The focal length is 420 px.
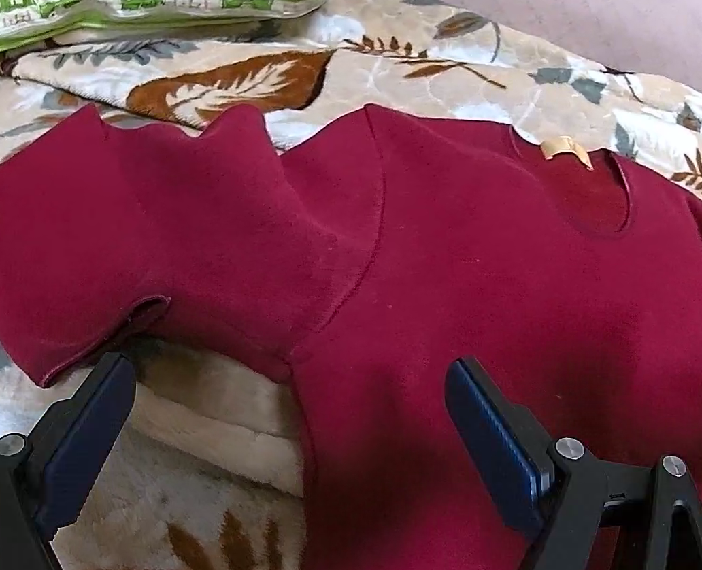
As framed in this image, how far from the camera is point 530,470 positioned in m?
0.073

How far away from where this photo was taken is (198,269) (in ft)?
0.551

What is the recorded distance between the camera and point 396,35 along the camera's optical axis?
38.8 centimetres

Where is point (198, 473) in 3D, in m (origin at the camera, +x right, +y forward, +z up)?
(-0.055, 0.140, -0.073)

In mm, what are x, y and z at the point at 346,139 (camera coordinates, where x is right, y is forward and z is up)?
(-1, 240, 86)

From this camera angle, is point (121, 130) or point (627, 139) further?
point (627, 139)

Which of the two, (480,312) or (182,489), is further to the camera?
(480,312)

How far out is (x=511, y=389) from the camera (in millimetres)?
169

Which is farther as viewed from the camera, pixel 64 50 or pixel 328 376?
pixel 64 50

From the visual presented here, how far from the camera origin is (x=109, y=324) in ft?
0.452

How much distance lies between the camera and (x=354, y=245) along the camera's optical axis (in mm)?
185

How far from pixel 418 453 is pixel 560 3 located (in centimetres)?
48.9

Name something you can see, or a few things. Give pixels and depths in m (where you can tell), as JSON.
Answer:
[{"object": "tan label", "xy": [563, 147], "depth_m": 0.277}, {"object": "sleeve hem", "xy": [105, 346]}]

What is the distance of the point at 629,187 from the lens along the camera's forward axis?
27.1 cm

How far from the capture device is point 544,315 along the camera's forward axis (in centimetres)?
19.2

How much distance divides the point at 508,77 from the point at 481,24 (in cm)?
12.9

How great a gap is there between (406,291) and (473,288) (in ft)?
0.116

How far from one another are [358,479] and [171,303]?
9.8cm
